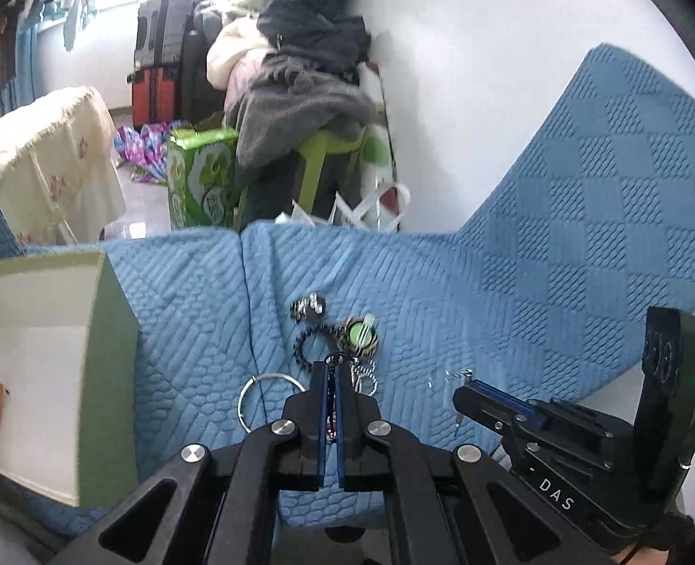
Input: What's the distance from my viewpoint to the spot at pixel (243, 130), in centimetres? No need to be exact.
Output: About 65 cm
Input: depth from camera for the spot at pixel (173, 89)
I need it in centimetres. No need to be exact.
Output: About 103 cm
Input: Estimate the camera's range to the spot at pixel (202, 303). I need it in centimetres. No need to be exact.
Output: About 28 cm
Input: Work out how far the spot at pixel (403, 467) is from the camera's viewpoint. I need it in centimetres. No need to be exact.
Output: About 6 cm
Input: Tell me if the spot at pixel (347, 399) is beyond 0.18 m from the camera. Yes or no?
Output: No
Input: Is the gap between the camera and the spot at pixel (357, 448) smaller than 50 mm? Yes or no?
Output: No
